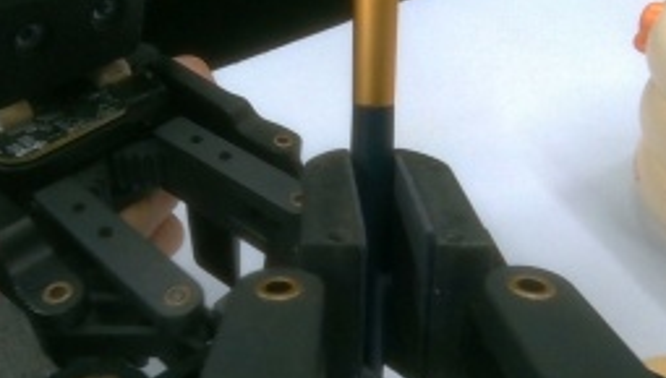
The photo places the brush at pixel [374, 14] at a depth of 9.0 cm.
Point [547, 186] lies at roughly 29.7 cm from the camera.
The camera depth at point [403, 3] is 48.2 cm.
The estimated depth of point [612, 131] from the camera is 31.3 cm.
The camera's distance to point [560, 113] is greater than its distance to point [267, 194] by 18.9 cm.
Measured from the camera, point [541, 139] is 32.2 cm away.
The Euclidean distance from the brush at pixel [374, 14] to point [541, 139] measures 25.7 cm.
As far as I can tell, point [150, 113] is 15.9 cm from the camera.
